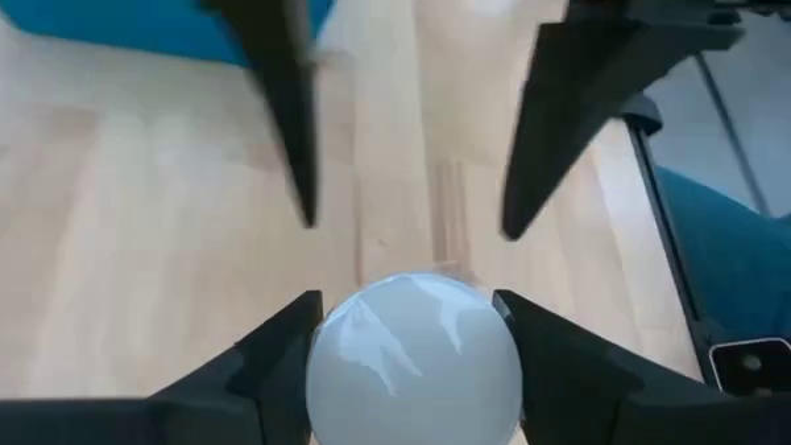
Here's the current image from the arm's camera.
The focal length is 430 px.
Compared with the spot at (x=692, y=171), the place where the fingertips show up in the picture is lower.
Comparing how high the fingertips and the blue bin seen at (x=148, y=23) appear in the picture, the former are lower.
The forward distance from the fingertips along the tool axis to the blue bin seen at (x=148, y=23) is 15.7 cm.
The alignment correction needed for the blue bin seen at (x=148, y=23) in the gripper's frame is 13.2 cm left and 8.6 cm up.
